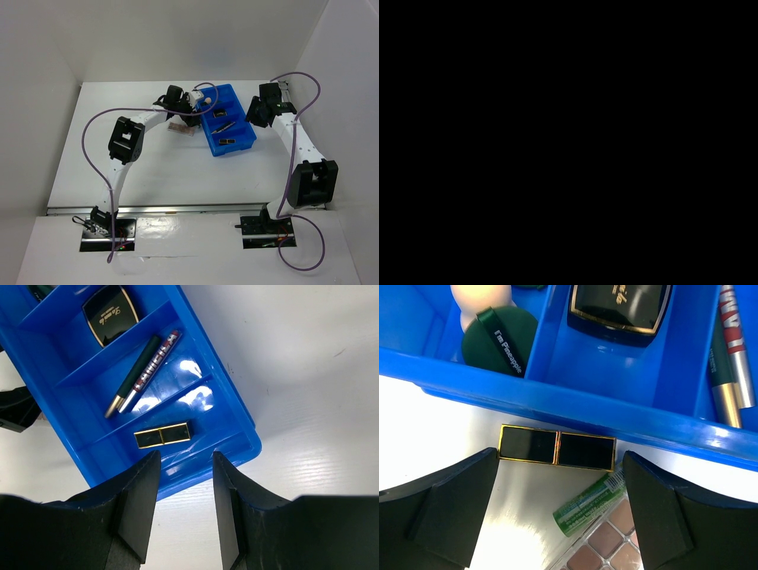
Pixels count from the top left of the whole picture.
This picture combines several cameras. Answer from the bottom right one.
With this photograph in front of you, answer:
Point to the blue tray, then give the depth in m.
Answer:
(616, 407), 0.092 m

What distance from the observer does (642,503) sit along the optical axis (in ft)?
0.365

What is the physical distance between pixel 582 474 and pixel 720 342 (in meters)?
0.136

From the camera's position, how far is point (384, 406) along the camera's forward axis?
0.170 meters

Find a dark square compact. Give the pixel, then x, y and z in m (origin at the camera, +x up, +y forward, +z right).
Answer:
(619, 305), at (0.083, 0.156, 0.034)

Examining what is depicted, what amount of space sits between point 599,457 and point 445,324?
0.145 m

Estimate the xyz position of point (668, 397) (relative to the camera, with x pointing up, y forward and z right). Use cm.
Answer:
(2.0, 14.4, 6.2)

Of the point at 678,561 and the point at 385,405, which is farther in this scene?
the point at 385,405

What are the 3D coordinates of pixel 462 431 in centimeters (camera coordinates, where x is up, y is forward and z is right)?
(-0.1, 17.0, -7.8)

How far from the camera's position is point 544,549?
164 mm

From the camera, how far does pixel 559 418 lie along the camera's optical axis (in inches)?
5.78

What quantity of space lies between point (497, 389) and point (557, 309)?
84mm

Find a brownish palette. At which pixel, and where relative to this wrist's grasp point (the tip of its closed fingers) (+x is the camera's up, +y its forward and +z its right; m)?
(607, 549), offset (-0.066, 0.011, 0.033)

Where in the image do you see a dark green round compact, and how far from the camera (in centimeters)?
(500, 341), 13.6 centimeters

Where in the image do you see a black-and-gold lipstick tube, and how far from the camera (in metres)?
[557,448], 0.149 metres

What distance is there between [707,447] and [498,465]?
123 millimetres

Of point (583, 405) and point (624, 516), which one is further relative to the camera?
point (624, 516)

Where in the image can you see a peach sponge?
(479, 300)

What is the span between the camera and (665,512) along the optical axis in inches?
3.34

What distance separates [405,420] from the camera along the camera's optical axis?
17.0cm

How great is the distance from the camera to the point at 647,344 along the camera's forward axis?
0.554ft

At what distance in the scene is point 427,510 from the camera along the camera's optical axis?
0.079 meters
